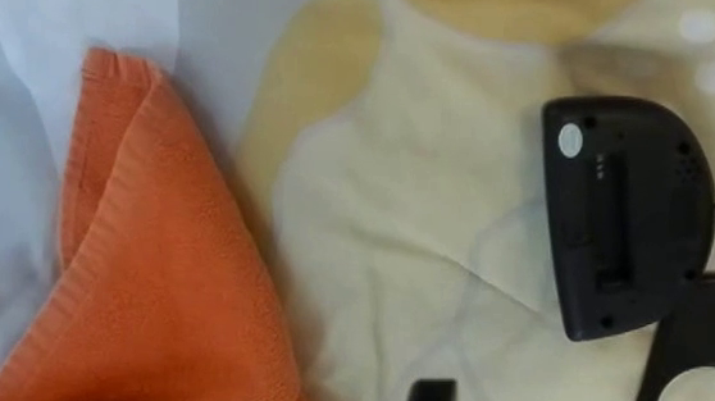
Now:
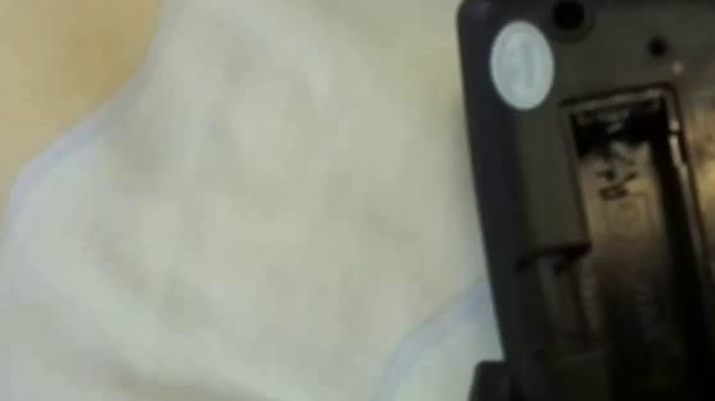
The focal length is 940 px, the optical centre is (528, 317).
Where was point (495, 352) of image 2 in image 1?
[528, 235]
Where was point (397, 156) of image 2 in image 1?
[493, 146]
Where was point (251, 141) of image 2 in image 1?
[423, 129]
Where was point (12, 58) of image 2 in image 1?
[298, 68]
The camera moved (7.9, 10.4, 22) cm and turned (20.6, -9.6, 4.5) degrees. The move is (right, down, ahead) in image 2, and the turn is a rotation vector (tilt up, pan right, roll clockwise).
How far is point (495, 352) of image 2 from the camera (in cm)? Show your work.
In image 1: (528, 235)
Lens distortion: small
Corrected for the turn = (528, 235) rotated by (-20.6, 9.6, -4.5) degrees = (698, 575)
Parallax in y = 575 - 352 = 223 px
Pixels from centre = 575 - 317 = 258 px
Depth = (focal length * move down - pixels from centre * move ahead) / parallax = (940 * 10.4 - 258 * 22) / 223 = (9776 - 5676) / 223 = 4100 / 223 = 18.4 cm
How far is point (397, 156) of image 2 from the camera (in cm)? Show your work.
In image 1: (493, 146)
Lens distortion: small
Corrected for the turn = (493, 146) rotated by (-20.6, 9.6, -4.5) degrees = (653, 485)
Parallax in y = 485 - 156 = 329 px
Pixels from centre = 485 - 317 = 168 px
Depth = (focal length * move down - pixels from centre * move ahead) / parallax = (940 * 10.4 - 168 * 22) / 329 = (9776 - 3696) / 329 = 6080 / 329 = 18.5 cm
